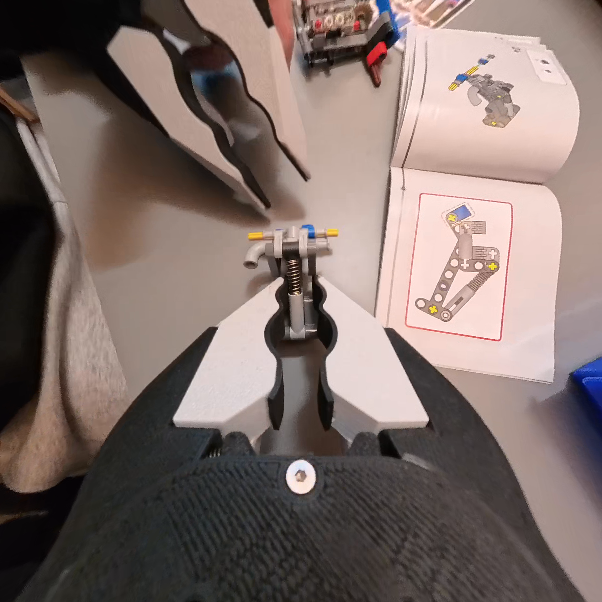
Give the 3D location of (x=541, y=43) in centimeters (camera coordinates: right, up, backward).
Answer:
(19.0, 20.4, -20.0)

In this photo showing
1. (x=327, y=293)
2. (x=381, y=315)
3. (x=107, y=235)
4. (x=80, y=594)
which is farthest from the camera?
(x=107, y=235)

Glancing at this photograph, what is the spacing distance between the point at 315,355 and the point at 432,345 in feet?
0.233

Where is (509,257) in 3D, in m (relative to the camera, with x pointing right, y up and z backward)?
(0.128, 0.027, -0.155)

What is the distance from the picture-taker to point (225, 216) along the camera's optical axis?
0.179 meters

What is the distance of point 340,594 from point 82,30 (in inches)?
8.67

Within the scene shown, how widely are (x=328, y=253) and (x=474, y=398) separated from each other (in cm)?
12.3

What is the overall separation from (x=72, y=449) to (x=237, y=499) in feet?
0.862

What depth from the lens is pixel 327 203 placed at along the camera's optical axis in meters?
0.178

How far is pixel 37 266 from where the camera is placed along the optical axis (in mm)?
199

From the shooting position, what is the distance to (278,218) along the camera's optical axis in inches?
6.96

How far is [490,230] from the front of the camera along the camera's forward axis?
0.158m

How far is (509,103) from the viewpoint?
6.35 inches

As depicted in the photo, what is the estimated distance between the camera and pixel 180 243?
176 millimetres

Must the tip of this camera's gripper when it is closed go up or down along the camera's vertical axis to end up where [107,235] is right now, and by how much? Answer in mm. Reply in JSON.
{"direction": "up", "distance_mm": 32}

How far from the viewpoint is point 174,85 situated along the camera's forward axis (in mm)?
127

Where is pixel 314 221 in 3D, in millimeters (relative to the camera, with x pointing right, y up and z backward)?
(9, 55, -176)

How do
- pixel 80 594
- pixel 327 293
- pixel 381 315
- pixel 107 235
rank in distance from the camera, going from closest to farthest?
pixel 80 594 → pixel 327 293 → pixel 381 315 → pixel 107 235

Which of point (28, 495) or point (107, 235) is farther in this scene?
point (28, 495)

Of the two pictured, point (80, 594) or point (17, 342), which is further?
point (17, 342)

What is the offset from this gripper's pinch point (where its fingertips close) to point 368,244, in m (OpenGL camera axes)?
(0.046, 0.023, -0.017)

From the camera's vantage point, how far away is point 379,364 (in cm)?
7.9

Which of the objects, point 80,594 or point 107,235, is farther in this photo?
point 107,235

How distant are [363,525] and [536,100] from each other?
0.810ft

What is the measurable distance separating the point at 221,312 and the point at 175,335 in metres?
0.032

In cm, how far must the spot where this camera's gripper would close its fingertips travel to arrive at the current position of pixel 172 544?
12.6

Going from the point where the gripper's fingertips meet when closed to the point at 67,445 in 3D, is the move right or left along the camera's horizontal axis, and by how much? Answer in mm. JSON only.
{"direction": "left", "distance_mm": 191}
